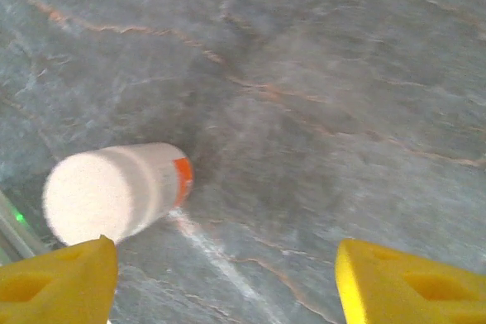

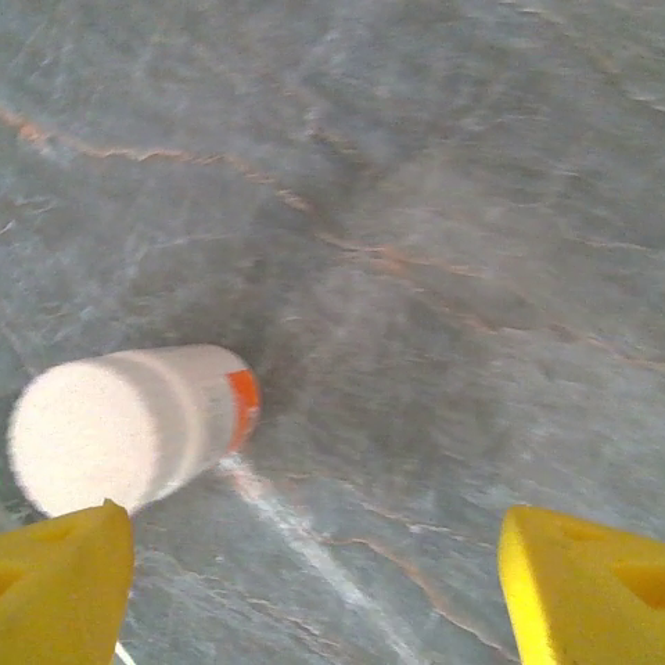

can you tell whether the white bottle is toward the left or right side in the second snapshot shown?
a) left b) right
a
